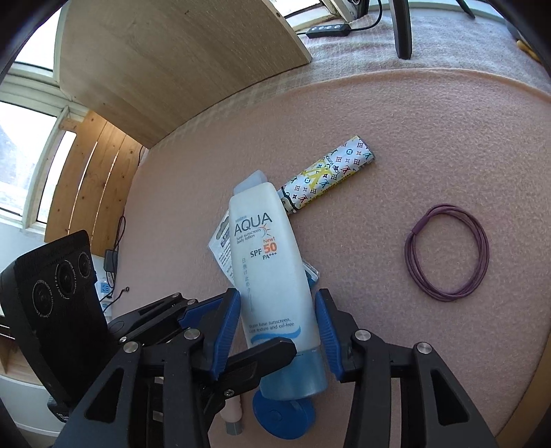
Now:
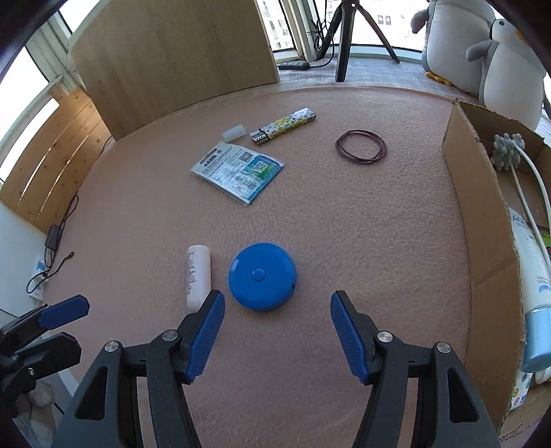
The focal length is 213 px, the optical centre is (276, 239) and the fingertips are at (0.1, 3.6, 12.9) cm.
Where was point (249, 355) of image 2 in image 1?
out of view
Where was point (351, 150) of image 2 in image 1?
[429, 260]
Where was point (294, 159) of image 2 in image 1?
[335, 267]
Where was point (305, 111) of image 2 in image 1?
[355, 146]
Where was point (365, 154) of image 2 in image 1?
[450, 274]
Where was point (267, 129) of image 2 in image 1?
[293, 192]
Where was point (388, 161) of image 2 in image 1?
[481, 293]
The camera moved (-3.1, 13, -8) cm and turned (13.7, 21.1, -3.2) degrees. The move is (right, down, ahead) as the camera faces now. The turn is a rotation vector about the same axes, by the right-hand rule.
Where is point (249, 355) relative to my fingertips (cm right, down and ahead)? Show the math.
Same point in image 1: out of view, so can't triangulate
Estimated depth ≈ 13.7 cm
Right of the camera ≈ -1.9 cm
Down from the camera ≈ 8.4 cm
Offset = (right, down, depth) - fingertips = (-1.9, 8.4, 13.7) - (0.1, 3.6, 12.9) = (-2.0, 4.8, 0.8) cm
Between the fingers? no
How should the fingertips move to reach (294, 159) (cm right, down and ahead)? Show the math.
Same point in image 1: (335, 267)
Lens distortion: small
Without the rotation = (335, 267) rotated by (-13.7, -21.1, 3.2) degrees = (253, 321)
Shift in y = 321 - 159 = 162 px
Pixels from centre = 321 - 239 = 82 px
Depth = (focal length * move down - pixels from centre * move ahead) / shift = (213 * 13 - 82 * (-8)) / 162 = (2769 - (-656)) / 162 = 3425 / 162 = 21.1 cm
Right of the camera ≈ 1.9 cm
Down from the camera ≈ -8.3 cm
Offset = (right, down, depth) - fingertips = (1.9, -8.3, 21.1) - (0.1, 3.6, 12.9) = (1.8, -11.9, 8.2) cm
Between the fingers? no
